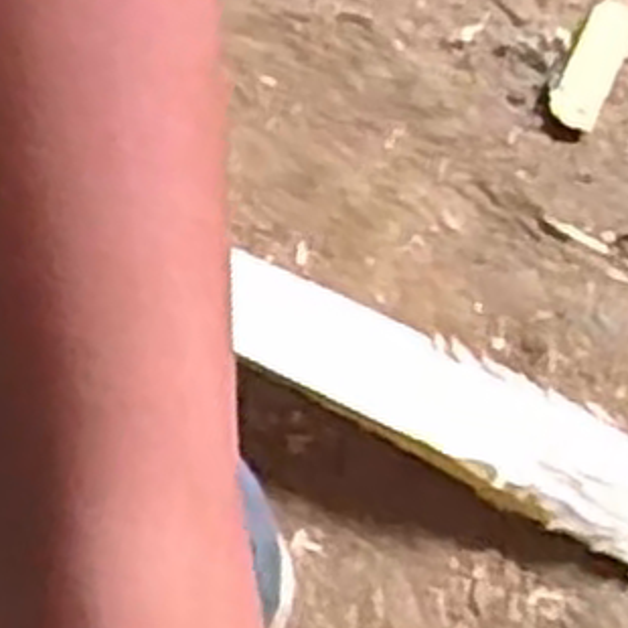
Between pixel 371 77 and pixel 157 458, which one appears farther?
pixel 371 77

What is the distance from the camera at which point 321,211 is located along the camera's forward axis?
0.566 m

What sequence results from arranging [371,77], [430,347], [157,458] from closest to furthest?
1. [157,458]
2. [430,347]
3. [371,77]

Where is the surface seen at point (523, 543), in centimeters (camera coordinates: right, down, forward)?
(7.3, 8.0, 52.4)

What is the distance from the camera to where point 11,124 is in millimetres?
203

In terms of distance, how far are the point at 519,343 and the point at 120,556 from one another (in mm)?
359

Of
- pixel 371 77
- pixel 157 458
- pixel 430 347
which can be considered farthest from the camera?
pixel 371 77

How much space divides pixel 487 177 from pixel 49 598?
389 mm

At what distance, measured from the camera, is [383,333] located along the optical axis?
51.7 centimetres

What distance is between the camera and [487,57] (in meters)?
0.589

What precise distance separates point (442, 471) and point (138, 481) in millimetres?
318

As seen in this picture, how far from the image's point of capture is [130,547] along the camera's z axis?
207mm

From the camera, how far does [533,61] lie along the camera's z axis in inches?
23.23

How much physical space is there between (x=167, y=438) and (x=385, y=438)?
0.312 meters

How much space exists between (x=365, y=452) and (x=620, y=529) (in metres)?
0.092

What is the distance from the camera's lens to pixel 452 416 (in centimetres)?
50.7

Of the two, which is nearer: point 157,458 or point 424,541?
point 157,458

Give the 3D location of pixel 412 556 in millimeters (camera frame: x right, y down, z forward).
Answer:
(34, 85, 525)

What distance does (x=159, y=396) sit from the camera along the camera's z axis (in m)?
0.206

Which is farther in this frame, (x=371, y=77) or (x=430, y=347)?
(x=371, y=77)

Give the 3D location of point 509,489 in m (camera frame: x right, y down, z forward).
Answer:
(0.066, 0.059, 0.510)

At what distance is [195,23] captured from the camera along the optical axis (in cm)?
20.4

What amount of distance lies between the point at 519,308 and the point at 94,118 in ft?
1.214
